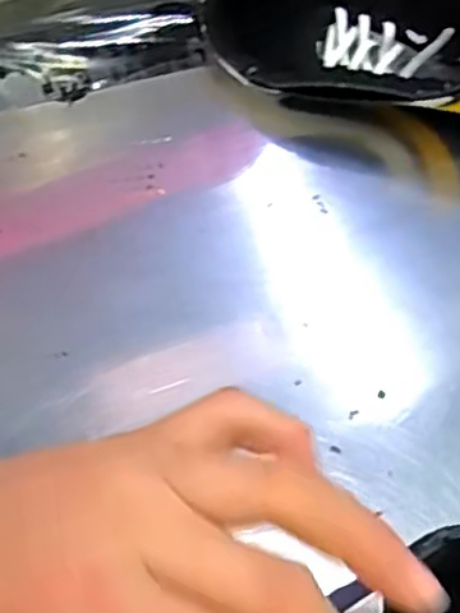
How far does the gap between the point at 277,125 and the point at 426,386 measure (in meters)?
0.223

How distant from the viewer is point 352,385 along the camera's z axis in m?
0.414

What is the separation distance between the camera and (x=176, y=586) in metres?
0.170

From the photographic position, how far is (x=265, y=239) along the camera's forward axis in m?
0.470

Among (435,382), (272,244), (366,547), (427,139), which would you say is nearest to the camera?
(366,547)

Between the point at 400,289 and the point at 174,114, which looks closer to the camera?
the point at 400,289

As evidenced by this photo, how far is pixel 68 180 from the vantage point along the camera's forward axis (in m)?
0.497

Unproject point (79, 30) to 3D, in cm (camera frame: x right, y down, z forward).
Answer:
(-10.8, -20.0, 55.8)

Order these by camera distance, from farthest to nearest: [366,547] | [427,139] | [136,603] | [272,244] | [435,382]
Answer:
[427,139] → [272,244] → [435,382] → [366,547] → [136,603]

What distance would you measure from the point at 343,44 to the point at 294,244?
18.7cm

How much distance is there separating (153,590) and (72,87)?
452mm

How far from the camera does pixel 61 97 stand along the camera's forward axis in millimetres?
548

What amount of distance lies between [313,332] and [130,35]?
0.906ft

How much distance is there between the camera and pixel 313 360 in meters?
0.424

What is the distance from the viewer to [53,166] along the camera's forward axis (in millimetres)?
511

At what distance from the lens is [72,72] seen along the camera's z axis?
0.553 metres

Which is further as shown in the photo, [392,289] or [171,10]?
[171,10]

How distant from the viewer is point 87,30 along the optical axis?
0.559 meters

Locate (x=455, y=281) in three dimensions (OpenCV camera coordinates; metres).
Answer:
(0.139, -0.015, 0.461)

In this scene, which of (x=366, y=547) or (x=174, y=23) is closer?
(x=366, y=547)

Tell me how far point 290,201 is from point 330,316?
90 millimetres

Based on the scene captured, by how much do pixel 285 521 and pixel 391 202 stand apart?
1.128 ft

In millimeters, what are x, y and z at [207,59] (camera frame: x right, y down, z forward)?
(-16, -182, 564)
